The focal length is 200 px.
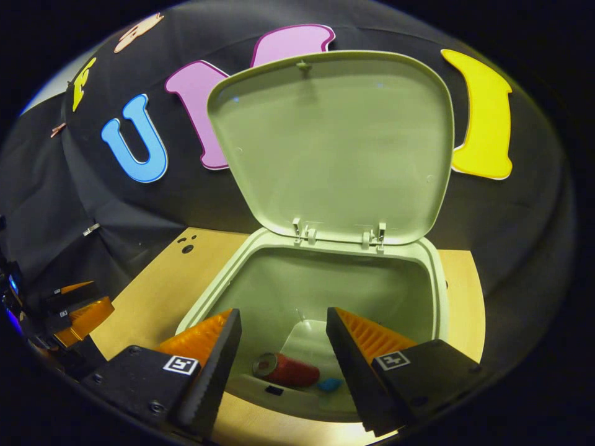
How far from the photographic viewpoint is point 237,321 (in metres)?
0.121

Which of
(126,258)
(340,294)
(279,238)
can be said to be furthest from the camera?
(126,258)

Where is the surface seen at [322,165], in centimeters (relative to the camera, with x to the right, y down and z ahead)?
(2.1, -5.3, 15.4)

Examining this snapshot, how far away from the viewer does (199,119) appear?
31.5cm

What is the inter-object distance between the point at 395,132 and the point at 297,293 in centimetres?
29.0

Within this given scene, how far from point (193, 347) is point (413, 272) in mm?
208

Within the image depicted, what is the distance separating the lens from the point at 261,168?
0.567 ft

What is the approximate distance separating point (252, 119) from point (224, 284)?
0.557 ft

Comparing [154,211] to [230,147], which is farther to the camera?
[154,211]

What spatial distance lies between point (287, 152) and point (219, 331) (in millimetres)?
158

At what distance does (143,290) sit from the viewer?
51.4cm

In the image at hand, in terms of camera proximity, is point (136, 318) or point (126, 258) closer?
point (136, 318)

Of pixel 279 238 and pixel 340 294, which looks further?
pixel 340 294

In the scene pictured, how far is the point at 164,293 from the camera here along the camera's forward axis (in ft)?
1.637

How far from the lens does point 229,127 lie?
0.147 metres

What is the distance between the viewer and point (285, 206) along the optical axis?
0.657 feet

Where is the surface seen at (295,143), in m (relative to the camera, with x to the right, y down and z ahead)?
(0.000, -0.072, 0.147)

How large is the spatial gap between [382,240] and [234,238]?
615mm

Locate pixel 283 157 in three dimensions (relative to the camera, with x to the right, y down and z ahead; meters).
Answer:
(-0.011, -0.062, 0.159)

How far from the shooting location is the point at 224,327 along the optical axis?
105 millimetres

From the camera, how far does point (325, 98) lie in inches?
4.42

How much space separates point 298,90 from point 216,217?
59.8 centimetres

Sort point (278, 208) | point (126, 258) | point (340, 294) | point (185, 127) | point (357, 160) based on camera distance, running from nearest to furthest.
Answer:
point (357, 160)
point (278, 208)
point (340, 294)
point (185, 127)
point (126, 258)
